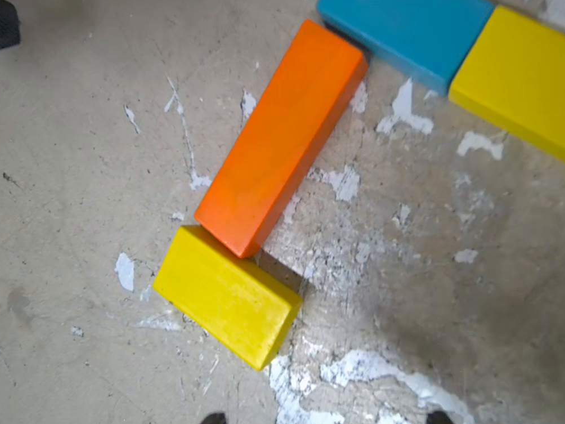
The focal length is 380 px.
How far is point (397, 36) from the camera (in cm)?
13.8
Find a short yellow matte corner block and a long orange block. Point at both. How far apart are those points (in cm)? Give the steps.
Short yellow matte corner block: at (243, 307), depth ≈ 15.3 cm
Long orange block: at (322, 66), depth ≈ 14.7 cm
Difference across the image ≈ 9.4 cm
Depth difference = 15.3 - 14.7 = 0.6 cm
Total distance = √(difference across the image² + depth difference²) = √(9.4² + 0.6²) = 9.4 cm
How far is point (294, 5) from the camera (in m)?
0.166
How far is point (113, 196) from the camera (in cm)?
19.3
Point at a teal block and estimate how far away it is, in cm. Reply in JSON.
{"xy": [386, 2], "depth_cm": 14.0}
